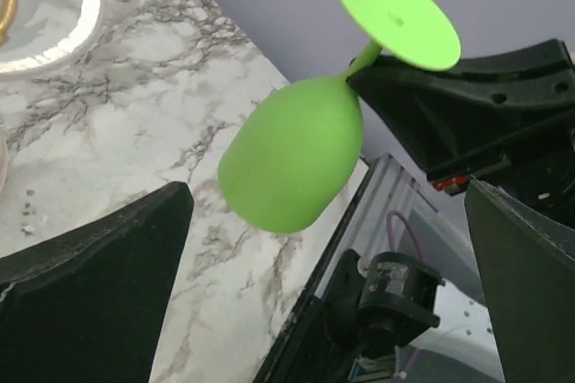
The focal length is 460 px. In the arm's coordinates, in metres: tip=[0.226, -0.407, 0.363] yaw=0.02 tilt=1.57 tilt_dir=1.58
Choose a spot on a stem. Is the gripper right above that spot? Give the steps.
Stem: pixel (364, 61)
Spot straight below the gripper: (36, 373)
Gap right in the image ≈ 0.040 m
Gap up in the image ≈ 0.110 m
Image right, in the arm's axes = (cos(yaw), sin(yaw)) = (cos(0.02), sin(0.02)) = (1.000, 0.020)
Image up, in the arm's axes = (-sin(yaw), cos(yaw)) = (-0.020, 1.000)
Move = gap right × image right + gap up × image up = 0.040 × (1.000, 0.020) + 0.110 × (-0.020, 1.000) = (0.038, 0.111) m
Target = tip + move = (0.226, -0.407) + (0.038, 0.111) = (0.264, -0.296) m
Distance to move = √(0.038² + 0.111²) = 0.117 m
Lined up (within 0.02 m)? 0.117 ≥ 0.02, so no
